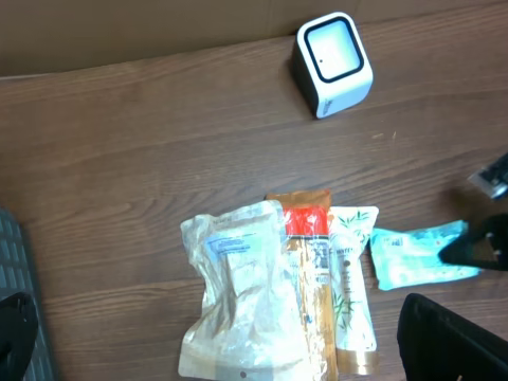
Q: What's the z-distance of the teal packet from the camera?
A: 458 millimetres
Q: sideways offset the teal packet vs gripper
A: 259 millimetres to the right
